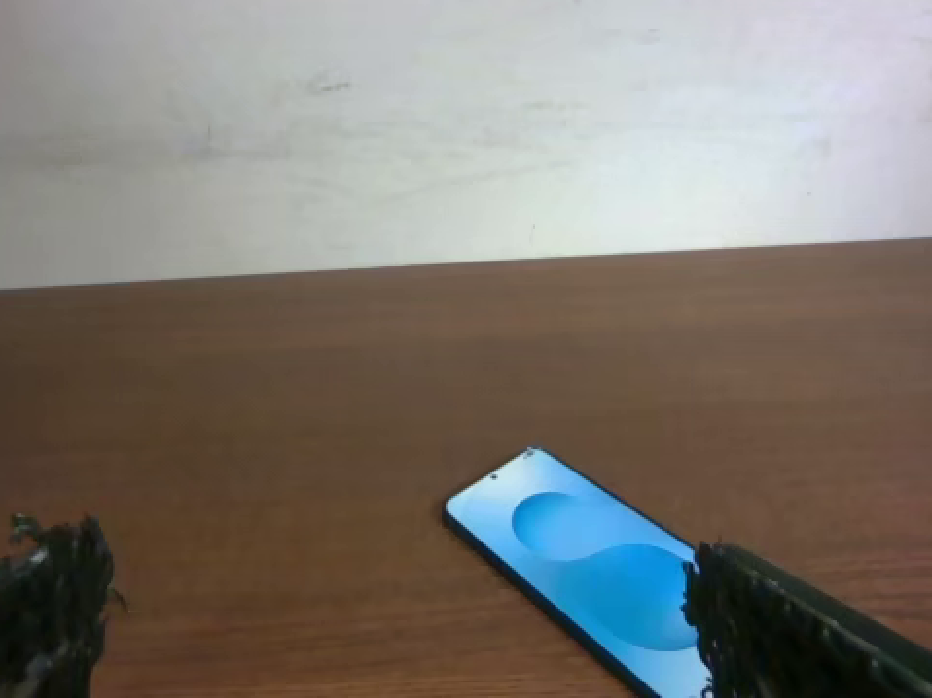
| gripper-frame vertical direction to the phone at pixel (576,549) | down |
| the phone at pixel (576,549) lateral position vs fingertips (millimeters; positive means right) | 80 |
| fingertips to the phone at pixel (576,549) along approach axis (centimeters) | 16.1 |
